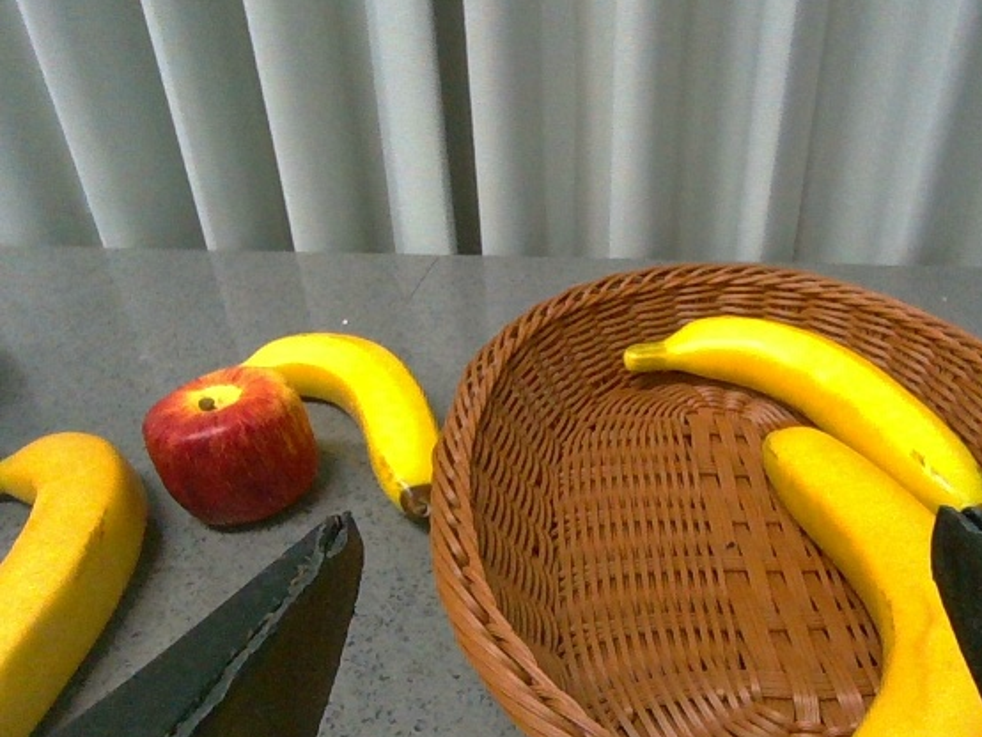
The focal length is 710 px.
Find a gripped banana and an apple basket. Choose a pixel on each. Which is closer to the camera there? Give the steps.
Gripped banana: pixel (798, 365), depth ≈ 36.3 cm
Apple basket: pixel (647, 613), depth ≈ 26.7 cm
Comparison: 26.7 < 36.3
Closer: apple basket
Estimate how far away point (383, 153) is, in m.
0.62
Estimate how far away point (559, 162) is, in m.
0.62
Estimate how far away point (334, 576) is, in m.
0.09
